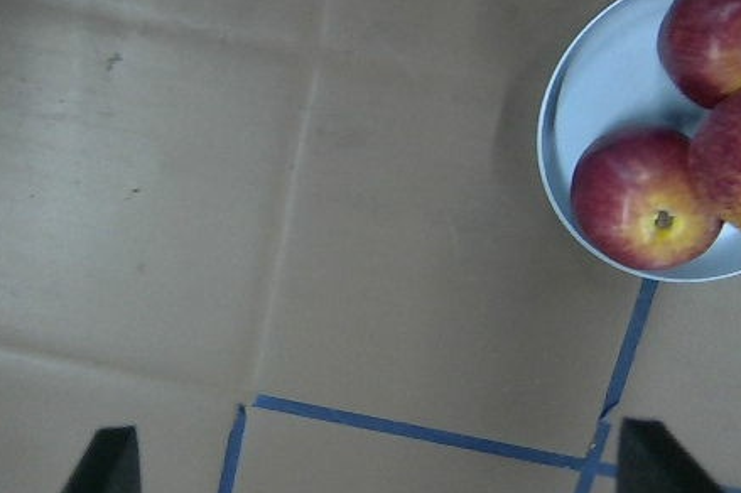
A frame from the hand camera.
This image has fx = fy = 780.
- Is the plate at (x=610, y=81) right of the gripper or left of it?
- Right
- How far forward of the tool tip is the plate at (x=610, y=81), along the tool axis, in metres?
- 0.308 m
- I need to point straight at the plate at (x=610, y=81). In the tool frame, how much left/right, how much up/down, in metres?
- 0.157 m right, 0.073 m up
